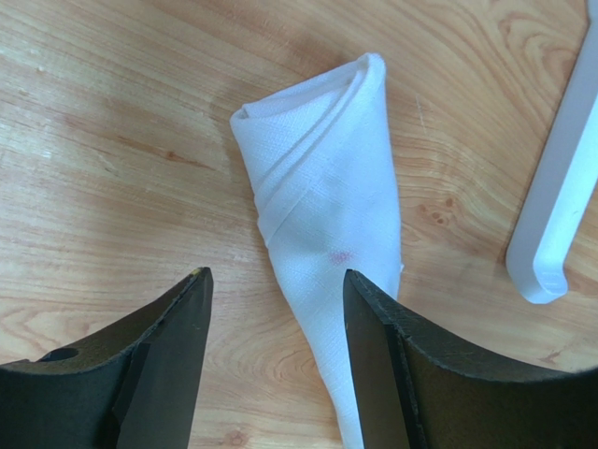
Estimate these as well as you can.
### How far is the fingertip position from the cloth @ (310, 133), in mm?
57 mm in a straight line.

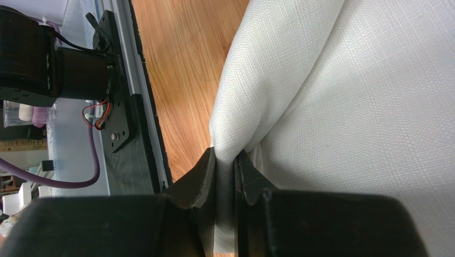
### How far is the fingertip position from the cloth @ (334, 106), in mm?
71 mm in a straight line.

